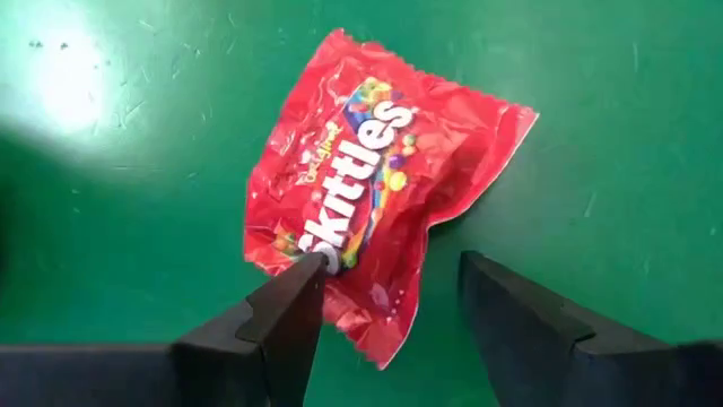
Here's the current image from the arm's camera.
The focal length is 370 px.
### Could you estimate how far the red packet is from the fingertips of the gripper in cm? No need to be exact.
3

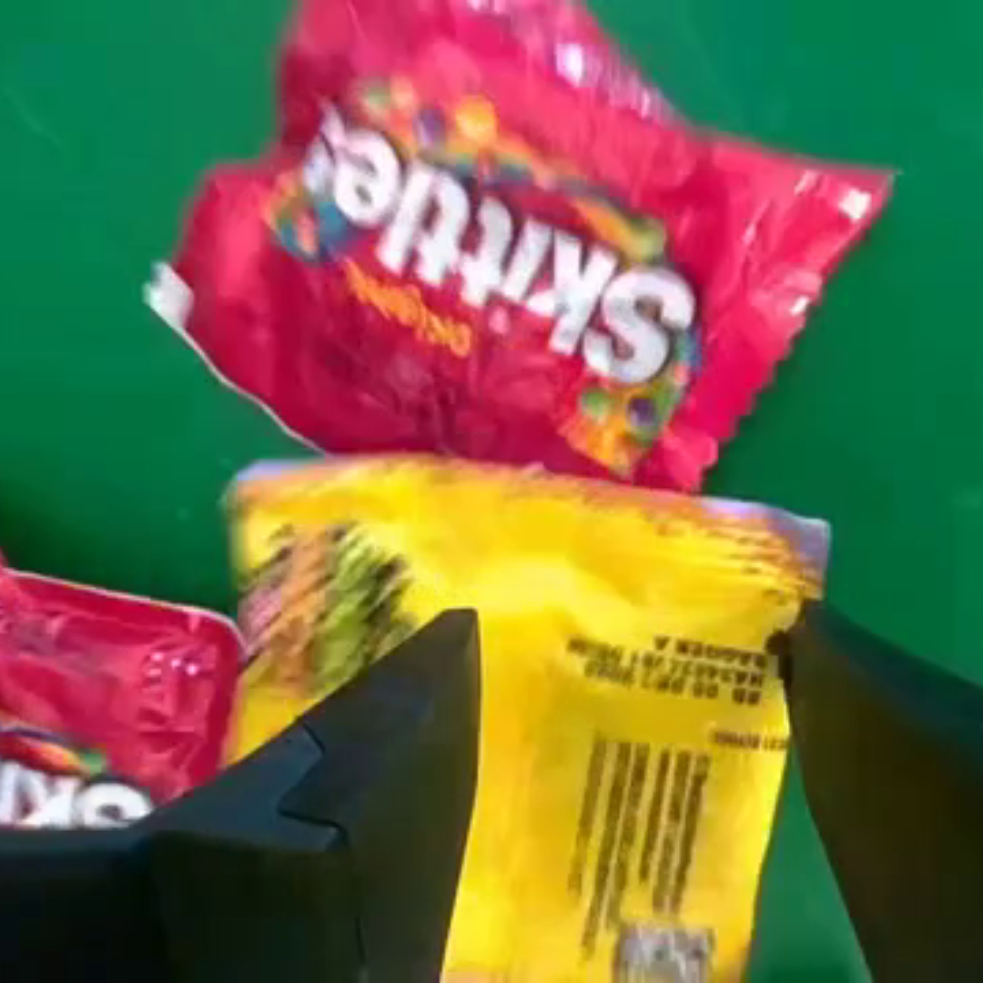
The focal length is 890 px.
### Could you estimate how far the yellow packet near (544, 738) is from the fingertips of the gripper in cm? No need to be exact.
2

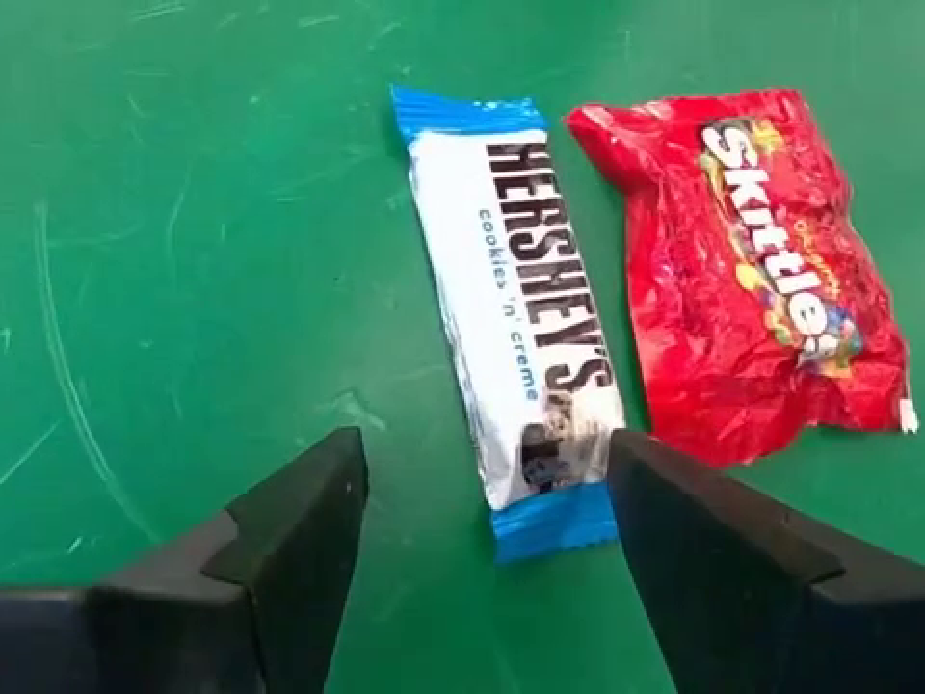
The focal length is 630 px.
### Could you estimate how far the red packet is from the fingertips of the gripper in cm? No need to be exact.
7

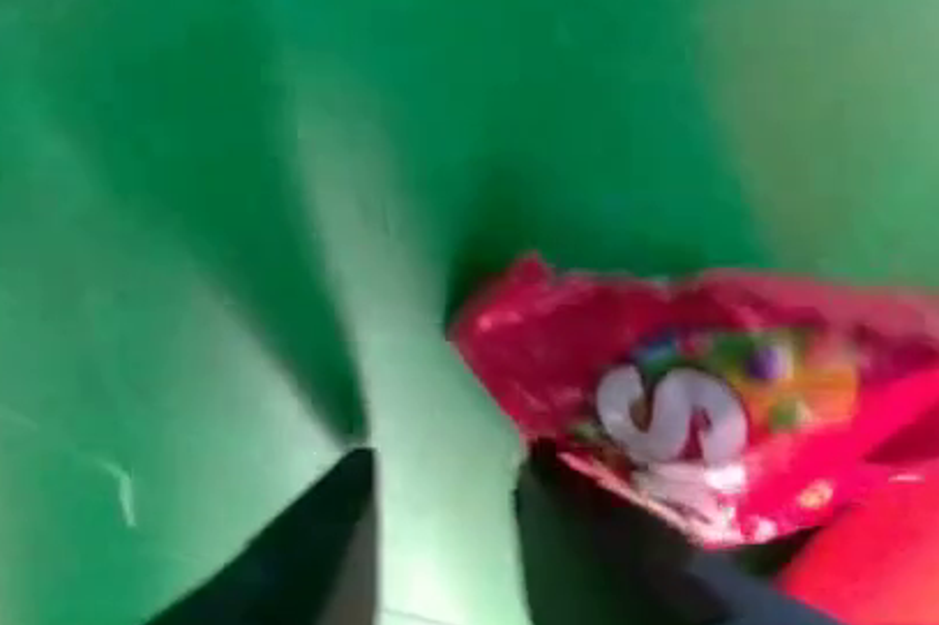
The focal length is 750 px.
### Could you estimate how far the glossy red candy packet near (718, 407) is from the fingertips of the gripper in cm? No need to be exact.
4

